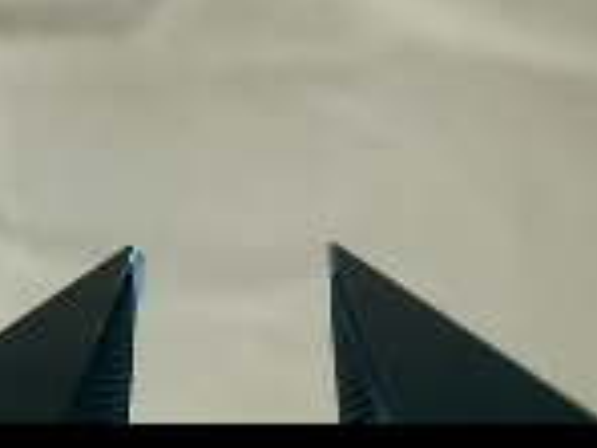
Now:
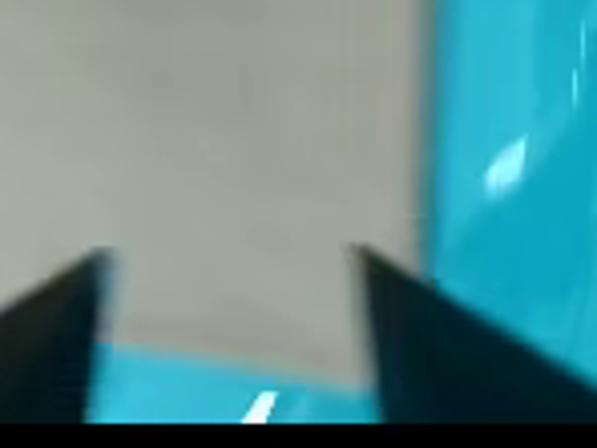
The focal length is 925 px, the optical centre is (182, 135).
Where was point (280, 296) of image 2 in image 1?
out of view
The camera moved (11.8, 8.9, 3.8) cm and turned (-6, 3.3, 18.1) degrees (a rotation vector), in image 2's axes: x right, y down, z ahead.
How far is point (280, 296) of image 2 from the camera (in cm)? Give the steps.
In image 1: out of view, so can't triangulate
Depth by eye ≈ 35.3 cm
